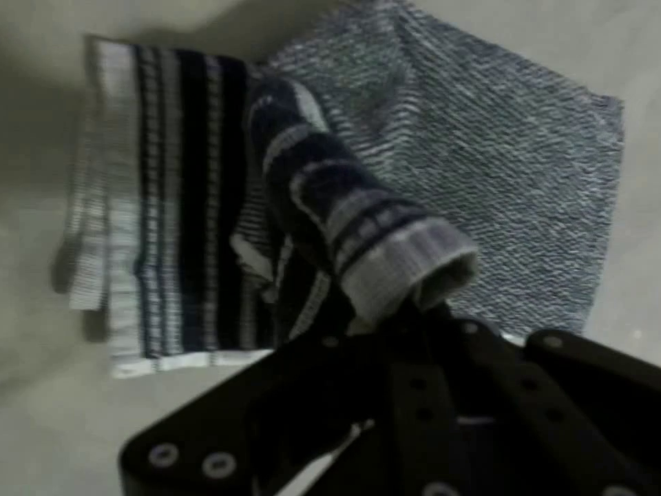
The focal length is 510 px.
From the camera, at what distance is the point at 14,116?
215 mm

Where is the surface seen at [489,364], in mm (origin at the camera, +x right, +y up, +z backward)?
(34, -25, -108)

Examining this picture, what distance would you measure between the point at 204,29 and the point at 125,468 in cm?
20.9

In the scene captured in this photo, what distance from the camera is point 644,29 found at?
1.085ft

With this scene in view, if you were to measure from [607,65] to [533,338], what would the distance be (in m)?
0.275

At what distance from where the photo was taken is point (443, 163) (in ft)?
0.863

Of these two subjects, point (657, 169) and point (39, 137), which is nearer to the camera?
point (39, 137)

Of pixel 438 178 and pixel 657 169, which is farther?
pixel 657 169

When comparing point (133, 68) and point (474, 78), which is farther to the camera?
point (474, 78)

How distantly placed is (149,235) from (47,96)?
0.075 meters

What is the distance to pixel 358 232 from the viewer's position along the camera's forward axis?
0.501 ft

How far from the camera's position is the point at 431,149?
0.856 ft

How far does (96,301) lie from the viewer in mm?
230

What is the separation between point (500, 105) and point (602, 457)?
230mm

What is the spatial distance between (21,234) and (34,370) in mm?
68

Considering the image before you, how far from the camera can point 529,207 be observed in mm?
292

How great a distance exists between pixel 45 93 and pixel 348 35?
0.460 feet

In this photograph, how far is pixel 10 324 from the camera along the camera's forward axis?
0.234 meters

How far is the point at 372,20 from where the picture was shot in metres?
0.249

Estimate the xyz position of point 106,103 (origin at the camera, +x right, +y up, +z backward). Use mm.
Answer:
(-92, 59, -206)

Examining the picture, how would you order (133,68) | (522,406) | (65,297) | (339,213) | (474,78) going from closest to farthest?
(522,406) → (339,213) → (133,68) → (65,297) → (474,78)

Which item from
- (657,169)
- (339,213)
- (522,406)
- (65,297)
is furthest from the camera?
(657,169)

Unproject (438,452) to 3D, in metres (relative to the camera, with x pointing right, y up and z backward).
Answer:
(0.017, -0.031, -0.078)
